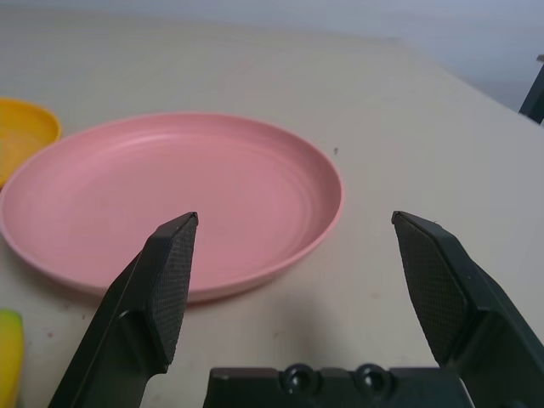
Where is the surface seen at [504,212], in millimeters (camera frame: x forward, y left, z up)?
(231, -165, -6)

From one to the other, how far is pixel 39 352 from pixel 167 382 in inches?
2.06

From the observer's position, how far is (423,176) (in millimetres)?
263

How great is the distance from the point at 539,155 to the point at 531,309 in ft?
0.694

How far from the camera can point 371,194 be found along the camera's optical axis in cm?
23.7

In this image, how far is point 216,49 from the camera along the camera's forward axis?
1.758 ft

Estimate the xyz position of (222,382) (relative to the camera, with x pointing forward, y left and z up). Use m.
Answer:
(0.061, 0.008, -0.033)

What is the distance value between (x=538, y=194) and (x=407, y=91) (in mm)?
227

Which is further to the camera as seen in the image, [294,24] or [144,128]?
[294,24]

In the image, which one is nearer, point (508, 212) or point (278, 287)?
point (278, 287)

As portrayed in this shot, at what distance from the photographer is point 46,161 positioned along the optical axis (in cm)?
20.9

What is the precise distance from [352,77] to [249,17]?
30.0 cm

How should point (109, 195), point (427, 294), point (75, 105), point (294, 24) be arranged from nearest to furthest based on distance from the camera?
point (427, 294) → point (109, 195) → point (75, 105) → point (294, 24)

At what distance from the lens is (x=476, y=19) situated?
654 mm

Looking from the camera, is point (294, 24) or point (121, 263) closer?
point (121, 263)

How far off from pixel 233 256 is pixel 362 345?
74mm

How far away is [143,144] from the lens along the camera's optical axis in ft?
0.861

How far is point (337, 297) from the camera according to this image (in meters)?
0.163

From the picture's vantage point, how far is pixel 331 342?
0.469 feet

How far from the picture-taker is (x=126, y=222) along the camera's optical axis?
189 mm

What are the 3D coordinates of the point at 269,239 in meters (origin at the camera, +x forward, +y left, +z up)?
(0.187, -0.001, -0.020)

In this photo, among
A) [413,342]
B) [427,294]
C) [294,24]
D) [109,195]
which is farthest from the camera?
[294,24]

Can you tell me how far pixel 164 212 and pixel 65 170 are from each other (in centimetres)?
7.6
